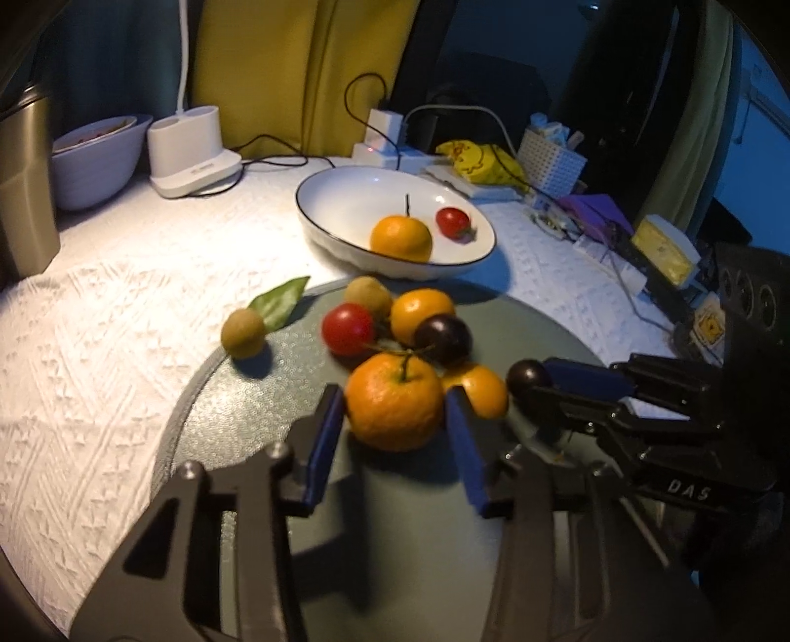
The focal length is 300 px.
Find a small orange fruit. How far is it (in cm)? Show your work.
Location: (393, 395)
Edge pixels: (394, 354), (394, 451)
Span in pixels = 451 - 354 = 97 px
True span ≈ 3.9 cm
Depth = focal length × true span / span in pixels = 300 × 3.9 / 97 = 12.1 cm
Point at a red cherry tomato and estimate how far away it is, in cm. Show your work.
Location: (346, 326)
Edge pixels: (325, 344), (371, 315)
Span in pixels = √((371 - 325)² + (344 - 315)²) = 54 px
True span ≈ 2.6 cm
Depth = focal length × true span / span in pixels = 300 × 2.6 / 54 = 14.4 cm
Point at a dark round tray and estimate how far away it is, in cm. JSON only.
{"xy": [396, 560], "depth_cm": 9.3}
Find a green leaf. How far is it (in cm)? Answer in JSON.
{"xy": [275, 304], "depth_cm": 16.5}
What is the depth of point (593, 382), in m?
0.140
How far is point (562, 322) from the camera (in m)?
0.238
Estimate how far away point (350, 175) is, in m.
0.284
